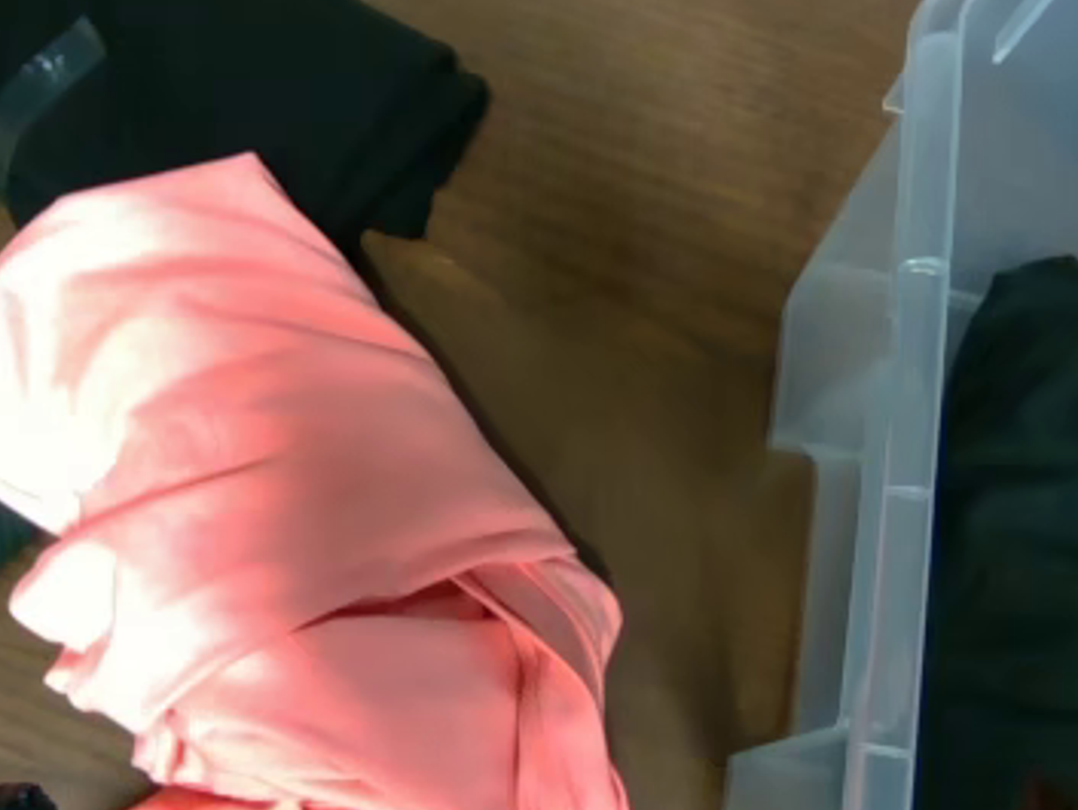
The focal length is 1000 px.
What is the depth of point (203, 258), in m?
0.273
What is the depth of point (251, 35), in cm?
30.9
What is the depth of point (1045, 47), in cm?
24.2
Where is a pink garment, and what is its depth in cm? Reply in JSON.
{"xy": [313, 594], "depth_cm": 24.6}
